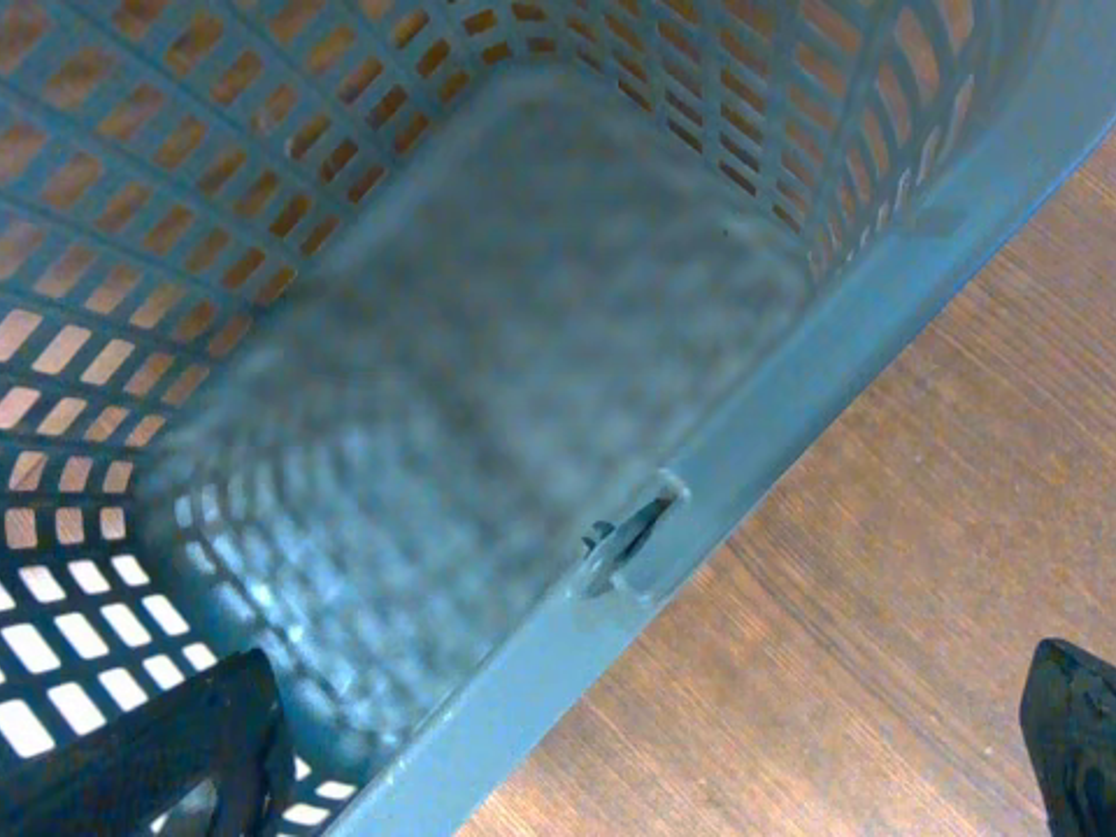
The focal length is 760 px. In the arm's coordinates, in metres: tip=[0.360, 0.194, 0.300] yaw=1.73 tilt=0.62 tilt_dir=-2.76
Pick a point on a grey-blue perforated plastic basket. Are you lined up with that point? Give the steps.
Grey-blue perforated plastic basket: pixel (161, 140)
Spot straight below the gripper: (746, 572)
Offset right in the picture ~ -0.218 m
Offset up in the picture ~ 0.168 m
Picture right, in the arm's axes = (cos(yaw), sin(yaw)) = (cos(1.73), sin(1.73)) = (-0.159, 0.987)
Picture up, in the arm's axes = (-sin(yaw), cos(yaw)) = (-0.987, -0.159)
Move = offset right * picture right + offset up * picture up = -0.218 * (-0.159, 0.987) + 0.168 * (-0.987, -0.159) = (-0.131, -0.242) m
New position = tip + move = (0.360, 0.194) + (-0.131, -0.242) = (0.229, -0.048) m
Distance to move = sqrt((-0.131)**2 + (-0.242)**2) = 0.275 m
Lined up (within 0.02 m)? 0.275 >= 0.02, so no
